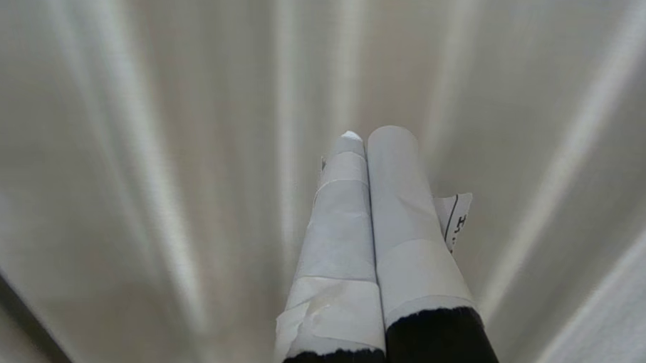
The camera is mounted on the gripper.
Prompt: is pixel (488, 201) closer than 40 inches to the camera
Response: yes

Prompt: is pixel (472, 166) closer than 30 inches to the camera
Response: yes

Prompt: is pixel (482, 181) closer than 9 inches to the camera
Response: no

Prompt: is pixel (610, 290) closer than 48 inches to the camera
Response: yes

